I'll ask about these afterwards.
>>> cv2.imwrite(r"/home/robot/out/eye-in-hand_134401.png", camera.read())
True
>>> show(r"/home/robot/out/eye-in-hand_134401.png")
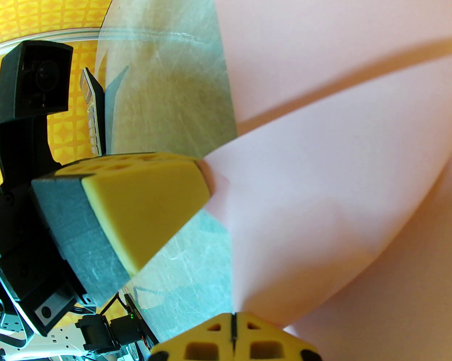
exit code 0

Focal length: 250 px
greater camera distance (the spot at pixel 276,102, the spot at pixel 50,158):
the spot at pixel 50,158
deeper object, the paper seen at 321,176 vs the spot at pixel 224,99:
the spot at pixel 224,99
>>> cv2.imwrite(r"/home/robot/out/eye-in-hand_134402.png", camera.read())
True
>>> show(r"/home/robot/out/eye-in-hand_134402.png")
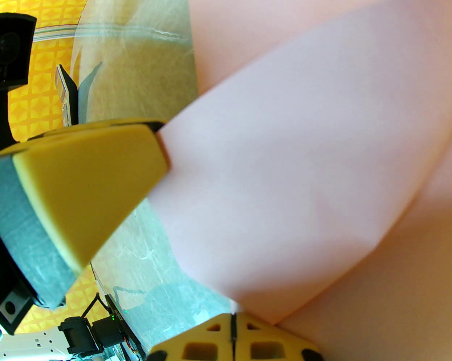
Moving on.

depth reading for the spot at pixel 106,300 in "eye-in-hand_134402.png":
473 mm
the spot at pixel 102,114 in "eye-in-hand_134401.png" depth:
377 mm
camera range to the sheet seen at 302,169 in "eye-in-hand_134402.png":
55 mm
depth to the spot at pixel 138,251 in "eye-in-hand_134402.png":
174 mm
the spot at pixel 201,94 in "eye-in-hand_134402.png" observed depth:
84 mm
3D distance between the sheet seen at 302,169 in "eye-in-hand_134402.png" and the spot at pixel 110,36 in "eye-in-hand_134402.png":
215 mm
